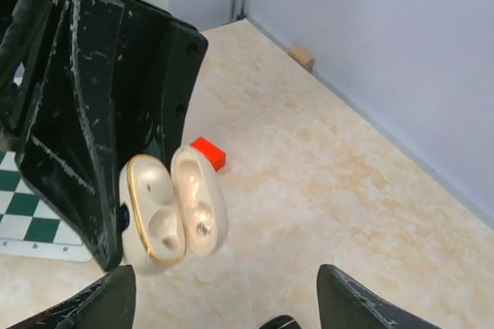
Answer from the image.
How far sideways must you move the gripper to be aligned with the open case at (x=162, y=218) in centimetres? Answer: About 3 centimeters left.
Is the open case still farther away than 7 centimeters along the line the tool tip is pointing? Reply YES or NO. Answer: NO
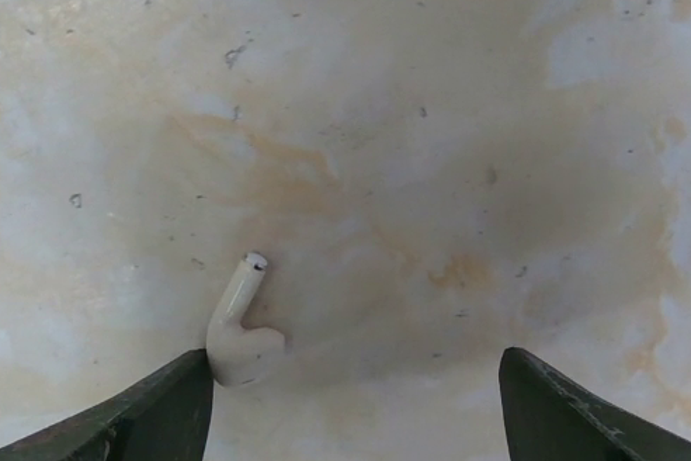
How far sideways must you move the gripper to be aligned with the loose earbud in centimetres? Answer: About 3 centimeters left.
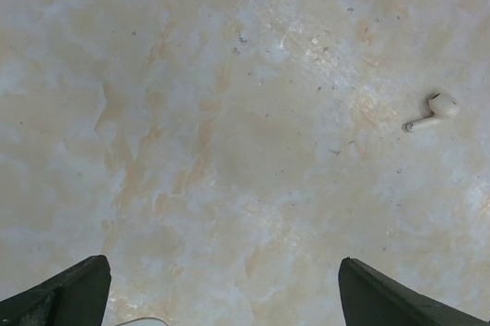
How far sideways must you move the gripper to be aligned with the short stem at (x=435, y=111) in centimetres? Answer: About 13 centimeters right.
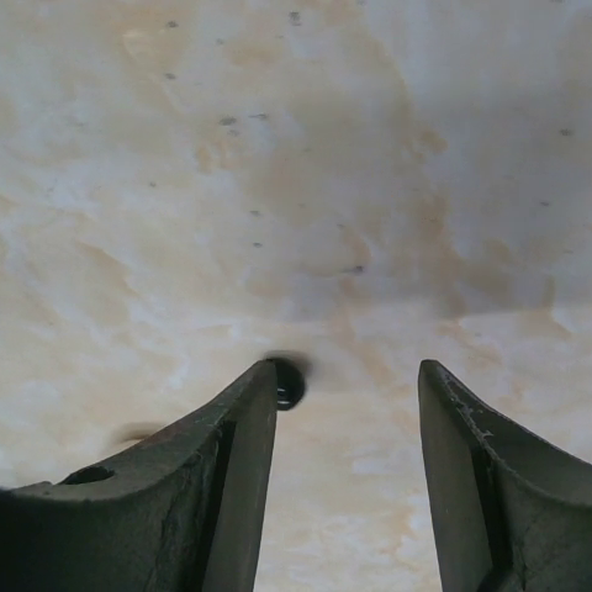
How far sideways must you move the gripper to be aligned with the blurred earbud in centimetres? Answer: About 2 centimeters left.
